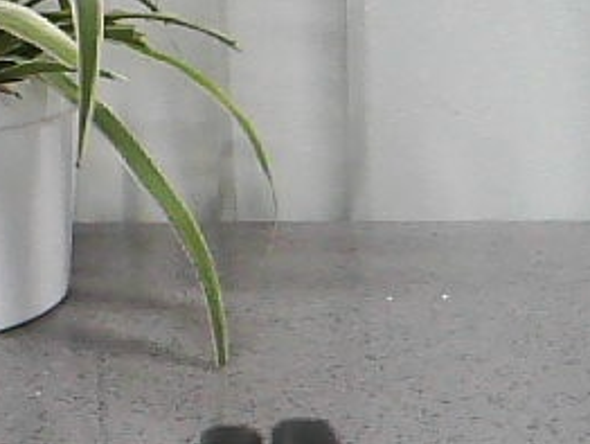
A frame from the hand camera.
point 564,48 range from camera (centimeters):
72.4
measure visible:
No.
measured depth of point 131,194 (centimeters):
77.8
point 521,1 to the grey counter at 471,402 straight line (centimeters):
32.6
